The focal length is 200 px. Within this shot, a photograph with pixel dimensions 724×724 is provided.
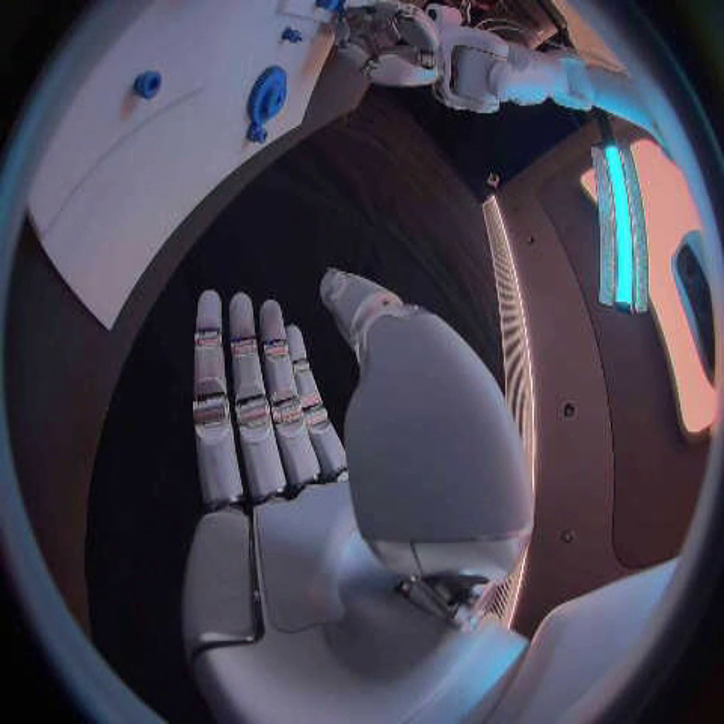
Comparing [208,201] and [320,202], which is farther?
[320,202]

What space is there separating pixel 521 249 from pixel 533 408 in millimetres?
1247

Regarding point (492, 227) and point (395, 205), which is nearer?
point (395, 205)

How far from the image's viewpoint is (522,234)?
148.5 cm

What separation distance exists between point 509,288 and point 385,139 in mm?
1468

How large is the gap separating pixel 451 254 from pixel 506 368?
819 mm

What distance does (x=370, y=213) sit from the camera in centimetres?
92.1

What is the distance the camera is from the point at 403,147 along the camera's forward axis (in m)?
1.33

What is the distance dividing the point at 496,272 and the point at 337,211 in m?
1.71

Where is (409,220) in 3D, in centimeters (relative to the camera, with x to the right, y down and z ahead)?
(31.8, -67.4, 108.5)

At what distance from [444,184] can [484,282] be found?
0.84 metres

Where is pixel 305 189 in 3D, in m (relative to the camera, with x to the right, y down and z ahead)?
(-0.218, -0.591, 0.739)

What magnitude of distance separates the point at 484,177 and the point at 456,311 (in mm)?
2105

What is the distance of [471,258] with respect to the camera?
1428 mm

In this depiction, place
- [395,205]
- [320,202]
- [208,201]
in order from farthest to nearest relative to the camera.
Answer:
[395,205]
[320,202]
[208,201]

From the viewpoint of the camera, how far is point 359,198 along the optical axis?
90.5cm

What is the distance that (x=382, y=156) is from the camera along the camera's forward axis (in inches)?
44.10

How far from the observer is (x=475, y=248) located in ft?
5.04

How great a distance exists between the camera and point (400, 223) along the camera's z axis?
1.03 metres

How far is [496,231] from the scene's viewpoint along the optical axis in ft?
5.86

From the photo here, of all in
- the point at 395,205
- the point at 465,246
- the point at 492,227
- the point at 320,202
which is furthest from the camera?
the point at 492,227

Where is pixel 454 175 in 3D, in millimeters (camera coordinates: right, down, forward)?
(1120, -1695, 1794)

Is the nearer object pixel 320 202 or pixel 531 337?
pixel 320 202
